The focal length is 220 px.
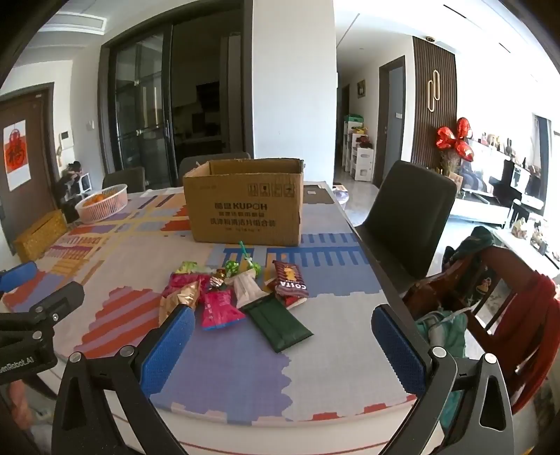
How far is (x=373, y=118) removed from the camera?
3006mm

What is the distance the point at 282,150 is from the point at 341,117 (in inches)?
133.74

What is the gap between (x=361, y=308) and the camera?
28.6 centimetres

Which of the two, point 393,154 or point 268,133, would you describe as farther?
point 393,154

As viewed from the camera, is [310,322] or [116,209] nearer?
[310,322]

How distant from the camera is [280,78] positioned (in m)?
1.164

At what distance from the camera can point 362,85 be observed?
3.148 meters

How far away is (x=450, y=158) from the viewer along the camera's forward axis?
1827 mm

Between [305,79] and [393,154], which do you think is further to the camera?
[393,154]

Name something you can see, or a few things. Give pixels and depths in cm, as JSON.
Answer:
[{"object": "red COSTA packet", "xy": [291, 284], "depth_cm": 29.6}, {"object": "dark green flat pouch", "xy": [280, 324], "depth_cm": 25.7}]

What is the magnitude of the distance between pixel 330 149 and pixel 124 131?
73.38 inches

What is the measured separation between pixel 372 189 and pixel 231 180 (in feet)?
10.680

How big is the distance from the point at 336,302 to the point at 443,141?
8.484 feet

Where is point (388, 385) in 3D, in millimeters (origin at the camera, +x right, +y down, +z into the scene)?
(117, 160, 179)

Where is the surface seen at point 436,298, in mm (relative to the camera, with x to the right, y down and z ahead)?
(375, 141, 416)

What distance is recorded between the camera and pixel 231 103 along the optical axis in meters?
1.414

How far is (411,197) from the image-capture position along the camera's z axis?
674 mm

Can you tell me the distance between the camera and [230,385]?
7.46 inches
